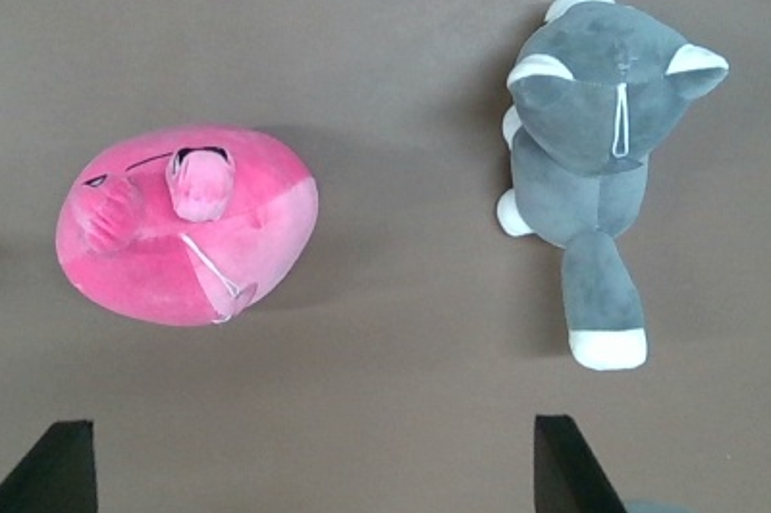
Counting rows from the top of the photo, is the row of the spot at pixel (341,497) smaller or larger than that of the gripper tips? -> Larger
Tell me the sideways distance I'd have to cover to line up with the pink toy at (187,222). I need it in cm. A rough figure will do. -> Left by 10 centimeters
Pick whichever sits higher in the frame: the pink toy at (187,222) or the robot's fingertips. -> The pink toy at (187,222)
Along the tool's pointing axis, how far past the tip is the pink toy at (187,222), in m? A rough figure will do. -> 0.31 meters
